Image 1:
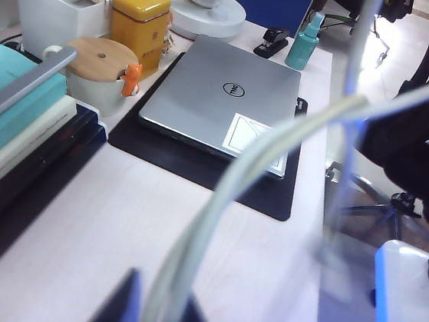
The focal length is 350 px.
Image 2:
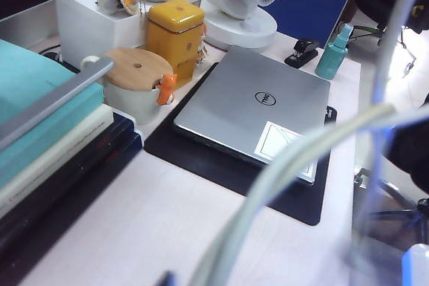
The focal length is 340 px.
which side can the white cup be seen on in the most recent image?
left

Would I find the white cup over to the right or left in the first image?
left

